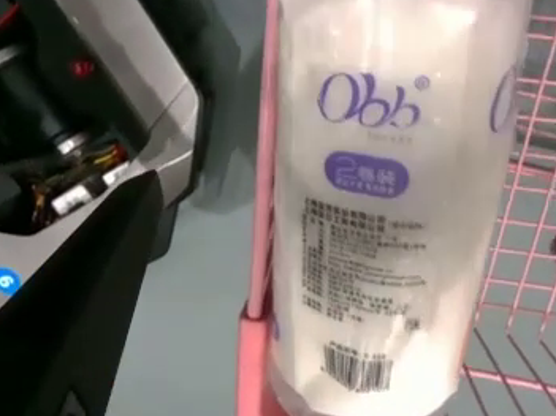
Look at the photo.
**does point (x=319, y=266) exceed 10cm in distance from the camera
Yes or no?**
Yes.

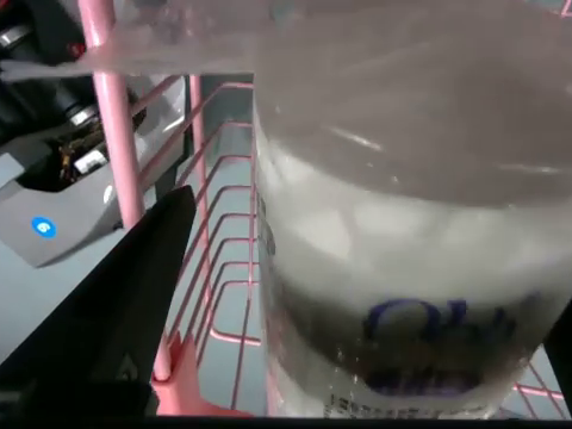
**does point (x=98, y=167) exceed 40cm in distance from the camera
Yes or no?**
Yes.

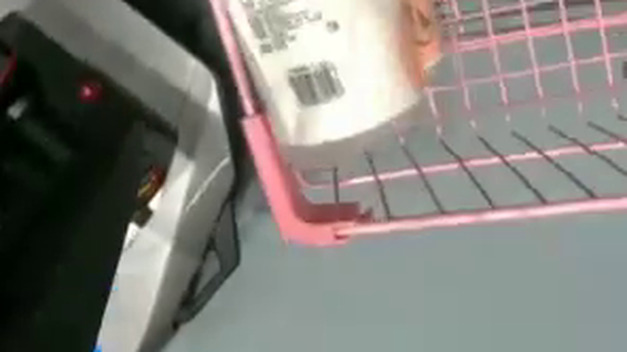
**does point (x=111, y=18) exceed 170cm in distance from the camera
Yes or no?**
No.

